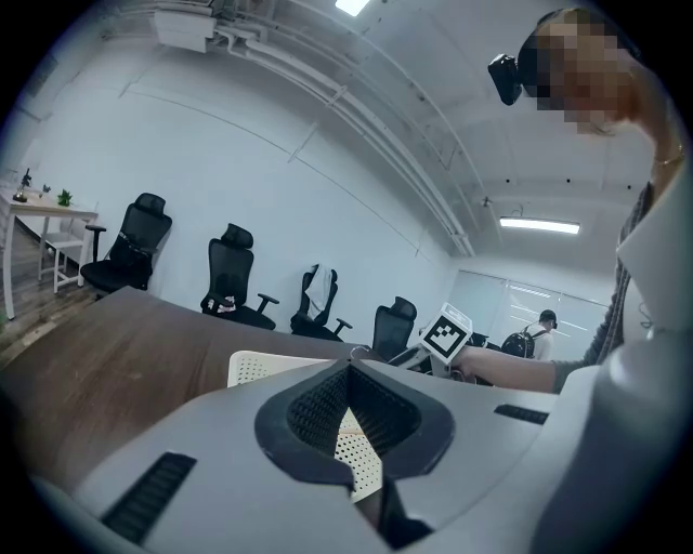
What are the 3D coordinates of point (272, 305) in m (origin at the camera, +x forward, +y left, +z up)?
(1.774, 0.827, -0.304)

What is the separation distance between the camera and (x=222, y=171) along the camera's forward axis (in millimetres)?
1252

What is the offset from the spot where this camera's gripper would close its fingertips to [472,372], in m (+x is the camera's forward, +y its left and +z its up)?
(0.114, -0.218, -0.113)

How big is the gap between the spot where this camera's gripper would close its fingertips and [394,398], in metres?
0.04

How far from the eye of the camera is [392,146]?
5.240 feet

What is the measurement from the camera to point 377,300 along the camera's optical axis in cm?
252.5

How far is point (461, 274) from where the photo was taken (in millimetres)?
3222

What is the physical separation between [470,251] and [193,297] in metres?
4.58

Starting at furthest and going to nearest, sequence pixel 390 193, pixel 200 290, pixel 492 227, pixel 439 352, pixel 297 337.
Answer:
pixel 492 227
pixel 390 193
pixel 200 290
pixel 297 337
pixel 439 352

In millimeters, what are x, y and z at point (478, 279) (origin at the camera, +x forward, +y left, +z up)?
(2908, -2811, -12)

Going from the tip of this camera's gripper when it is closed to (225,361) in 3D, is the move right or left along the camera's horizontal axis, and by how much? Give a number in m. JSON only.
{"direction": "left", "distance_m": 0.327}

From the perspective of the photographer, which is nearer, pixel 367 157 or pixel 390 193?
pixel 367 157

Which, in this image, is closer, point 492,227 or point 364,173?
point 364,173

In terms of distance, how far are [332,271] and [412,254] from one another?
1.60m

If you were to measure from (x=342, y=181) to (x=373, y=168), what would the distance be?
0.59 m

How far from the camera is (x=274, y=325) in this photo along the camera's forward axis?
4.655 feet

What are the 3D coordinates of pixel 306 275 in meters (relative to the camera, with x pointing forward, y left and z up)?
(1.778, 0.416, 0.041)

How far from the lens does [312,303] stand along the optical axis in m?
1.80

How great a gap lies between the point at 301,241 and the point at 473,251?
3.42 meters

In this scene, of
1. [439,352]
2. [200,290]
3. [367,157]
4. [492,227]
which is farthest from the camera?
[492,227]

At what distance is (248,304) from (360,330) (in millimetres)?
1609

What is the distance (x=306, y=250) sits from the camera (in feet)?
6.12

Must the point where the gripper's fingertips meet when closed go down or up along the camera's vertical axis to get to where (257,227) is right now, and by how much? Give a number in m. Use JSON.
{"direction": "up", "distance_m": 0.592}

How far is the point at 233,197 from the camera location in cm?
137.3

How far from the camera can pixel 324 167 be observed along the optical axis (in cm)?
176.4

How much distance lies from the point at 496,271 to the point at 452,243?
121.1 cm

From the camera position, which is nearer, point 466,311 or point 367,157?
point 367,157
